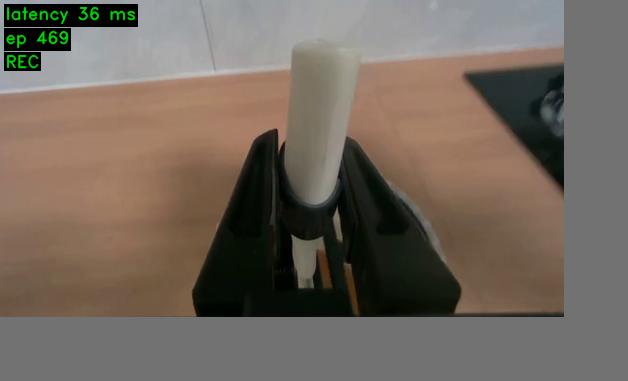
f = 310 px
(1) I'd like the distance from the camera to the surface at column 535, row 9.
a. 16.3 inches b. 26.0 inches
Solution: b
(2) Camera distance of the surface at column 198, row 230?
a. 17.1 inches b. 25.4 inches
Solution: a
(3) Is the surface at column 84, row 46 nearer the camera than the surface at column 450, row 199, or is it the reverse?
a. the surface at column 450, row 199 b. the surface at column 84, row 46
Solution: a
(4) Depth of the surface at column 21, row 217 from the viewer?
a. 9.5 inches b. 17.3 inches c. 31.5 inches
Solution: b
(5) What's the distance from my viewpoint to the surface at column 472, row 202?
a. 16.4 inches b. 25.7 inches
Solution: a
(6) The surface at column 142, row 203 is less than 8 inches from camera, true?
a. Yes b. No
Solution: b
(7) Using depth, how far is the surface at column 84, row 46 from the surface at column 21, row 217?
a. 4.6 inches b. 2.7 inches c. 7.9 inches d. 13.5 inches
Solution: d
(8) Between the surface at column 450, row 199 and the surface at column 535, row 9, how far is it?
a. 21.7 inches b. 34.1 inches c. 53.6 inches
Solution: a
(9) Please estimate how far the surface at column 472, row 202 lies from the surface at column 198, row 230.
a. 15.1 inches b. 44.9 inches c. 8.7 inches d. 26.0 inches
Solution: a
